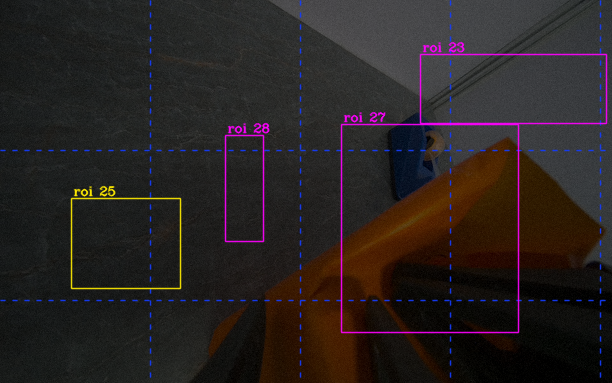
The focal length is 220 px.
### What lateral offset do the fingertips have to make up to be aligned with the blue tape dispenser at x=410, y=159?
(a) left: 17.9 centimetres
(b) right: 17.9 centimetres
b

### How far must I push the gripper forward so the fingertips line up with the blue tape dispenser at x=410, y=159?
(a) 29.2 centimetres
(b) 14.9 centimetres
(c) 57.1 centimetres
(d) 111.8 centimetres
a

